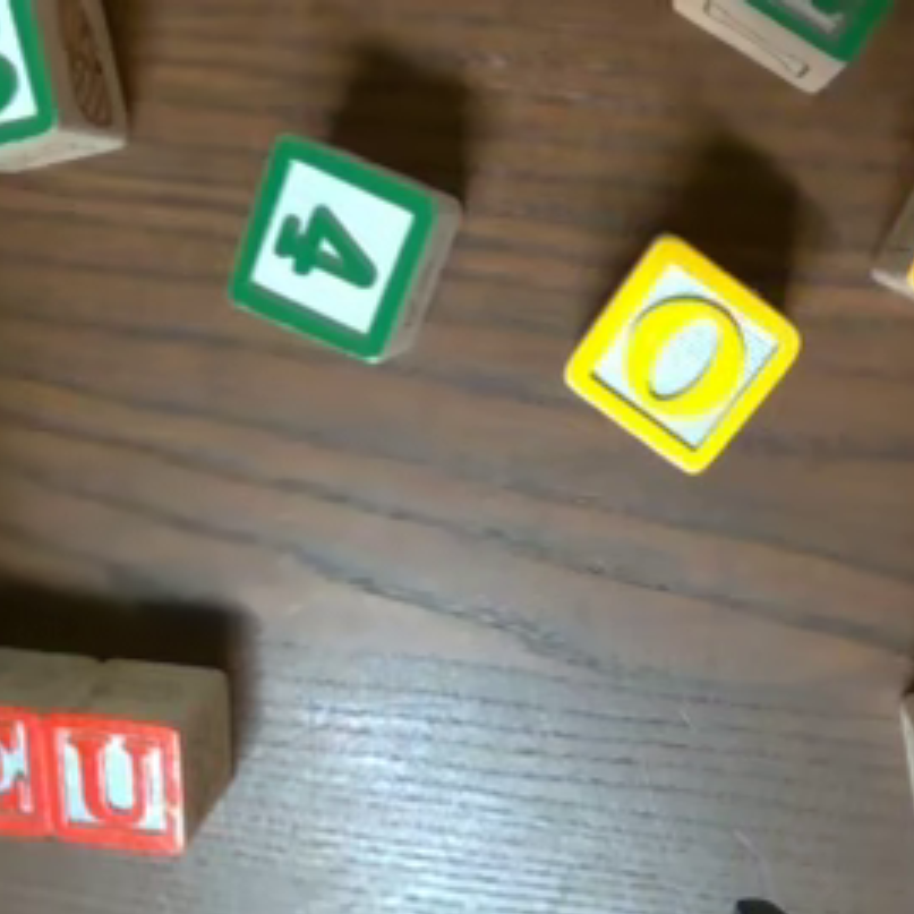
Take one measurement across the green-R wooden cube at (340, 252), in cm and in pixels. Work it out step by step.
True size ≈ 3.0 cm
Edges: (308, 335), (374, 168)
Size in pixels = √((374 - 308)² + (335 - 168)²) = 180 px
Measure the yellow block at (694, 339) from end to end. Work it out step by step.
True size ≈ 2.9 cm
Edges: (629, 428), (736, 283)
Size in pixels = √((736 - 629)² + (428 - 283)²) = 180 px
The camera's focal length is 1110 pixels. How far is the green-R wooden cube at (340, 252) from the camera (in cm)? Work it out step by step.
Distance from the camera = focal length · true size / size in pixels = 1110 · 3.0 / 180 = 18.5 cm
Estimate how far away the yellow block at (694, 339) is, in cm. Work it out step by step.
Distance from the camera = focal length · true size / size in pixels = 1110 · 2.9 / 180 = 17.9 cm
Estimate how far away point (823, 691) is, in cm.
22.9
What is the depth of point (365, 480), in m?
0.230
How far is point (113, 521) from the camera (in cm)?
24.3
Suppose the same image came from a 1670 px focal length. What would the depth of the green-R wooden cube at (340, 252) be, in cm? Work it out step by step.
Distance from the camera = focal length · true size / size in pixels = 1670 · 3.0 / 180 = 27.8 cm
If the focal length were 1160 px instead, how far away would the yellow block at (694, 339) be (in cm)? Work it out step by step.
Distance from the camera = focal length · true size / size in pixels = 1160 · 2.9 / 180 = 18.7 cm
